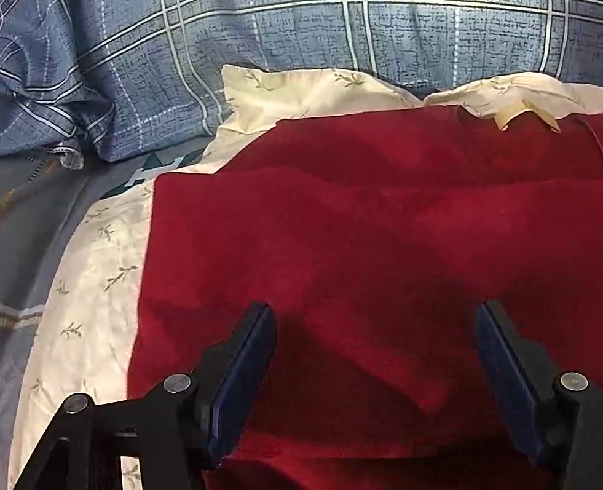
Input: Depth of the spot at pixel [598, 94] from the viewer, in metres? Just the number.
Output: 0.203
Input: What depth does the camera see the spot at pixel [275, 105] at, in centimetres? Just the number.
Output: 27.0
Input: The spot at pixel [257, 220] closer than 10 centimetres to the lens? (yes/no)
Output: No
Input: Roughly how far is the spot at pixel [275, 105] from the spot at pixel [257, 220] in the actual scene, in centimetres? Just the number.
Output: 14.2
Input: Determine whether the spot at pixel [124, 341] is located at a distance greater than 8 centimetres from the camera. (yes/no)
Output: Yes
